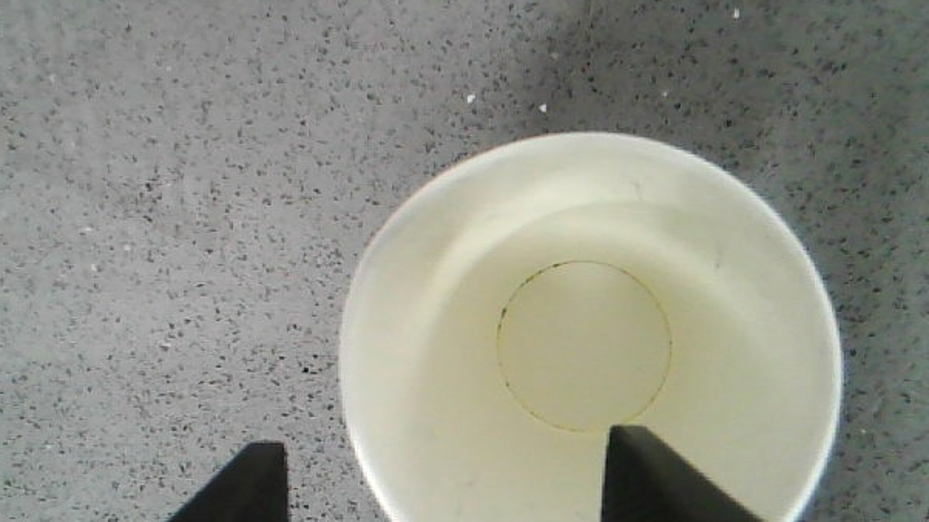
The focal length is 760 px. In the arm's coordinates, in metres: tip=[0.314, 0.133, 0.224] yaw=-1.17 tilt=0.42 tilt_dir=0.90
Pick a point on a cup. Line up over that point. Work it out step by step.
Cup: at (577, 284)
Spot straight below the gripper: (526, 376)
Gap right in the picture ≈ 0.017 m
Gap up in the picture ≈ 0.032 m
Picture right, in the arm's axes = (cos(yaw), sin(yaw)) = (cos(-1.17), sin(-1.17)) = (0.390, -0.921)
Picture up, in the arm's axes = (-sin(yaw), cos(yaw)) = (0.921, 0.390)
Move = gap right × picture right + gap up × picture up = 0.017 × (0.390, -0.921) + 0.032 × (0.921, 0.390) = (0.036, -0.003) m
Goal = tip + move = (0.314, 0.133) + (0.036, -0.003) = (0.350, 0.130) m
Length of the move = √(0.036² + (-0.003)²) = 0.036 m
Lined up before the move (within 0.02 m)? 0.036 ≥ 0.02, so no
